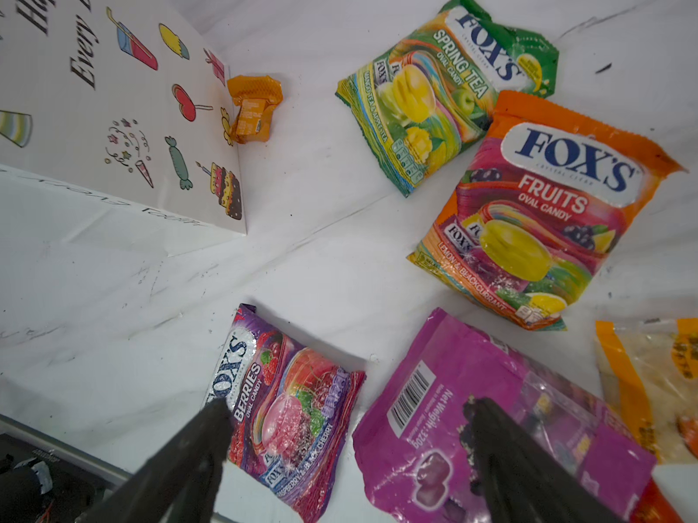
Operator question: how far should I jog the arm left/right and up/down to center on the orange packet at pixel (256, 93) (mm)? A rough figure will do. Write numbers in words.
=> Left one hundred nine millimetres, up eighty-eight millimetres
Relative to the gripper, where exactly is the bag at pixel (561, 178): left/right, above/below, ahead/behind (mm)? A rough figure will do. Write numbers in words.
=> Right one hundred fifty-four millimetres, up thirty-six millimetres, forward one hundred fifty-three millimetres
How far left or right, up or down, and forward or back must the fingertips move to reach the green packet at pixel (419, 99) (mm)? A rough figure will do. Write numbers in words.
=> Right sixty-one millimetres, up eighty-four millimetres, forward two hundred thirty-six millimetres
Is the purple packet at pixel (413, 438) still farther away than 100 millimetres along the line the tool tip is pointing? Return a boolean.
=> False
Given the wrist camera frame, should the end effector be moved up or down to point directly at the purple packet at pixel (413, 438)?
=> Down
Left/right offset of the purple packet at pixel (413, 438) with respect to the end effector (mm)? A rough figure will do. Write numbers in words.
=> Right forty-one millimetres
